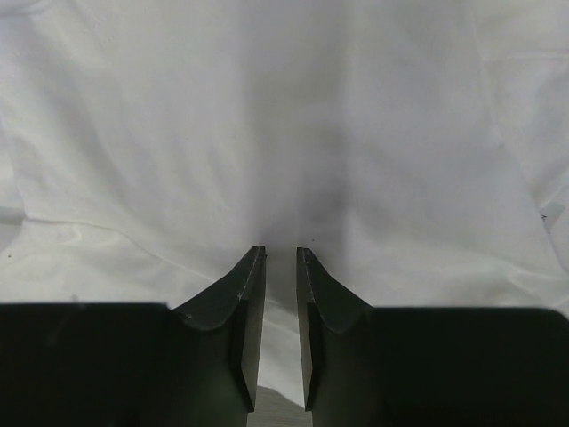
extra camera distance the spot at (147,207) compared to the spot at (151,76) = 2.5 cm
nearest to cam (the spot at (107,166)|the spot at (242,386)) = the spot at (242,386)
nearest to cam (the spot at (288,28)|the spot at (291,226)) = the spot at (288,28)
real distance the spot at (107,166) to the spot at (428,74) = 14.6 cm
the spot at (428,74) depth (from camera) = 12.6 cm
point-to-point distance the spot at (288,28)–the spot at (291,226) = 8.1 cm
